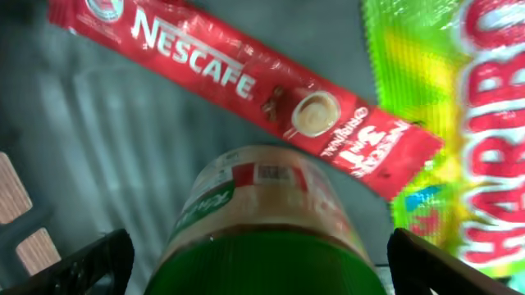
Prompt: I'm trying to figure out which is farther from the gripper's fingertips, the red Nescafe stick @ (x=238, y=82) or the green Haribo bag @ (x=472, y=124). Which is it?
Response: green Haribo bag

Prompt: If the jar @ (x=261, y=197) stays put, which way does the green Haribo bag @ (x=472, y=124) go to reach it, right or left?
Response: left

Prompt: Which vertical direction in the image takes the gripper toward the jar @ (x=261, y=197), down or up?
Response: up

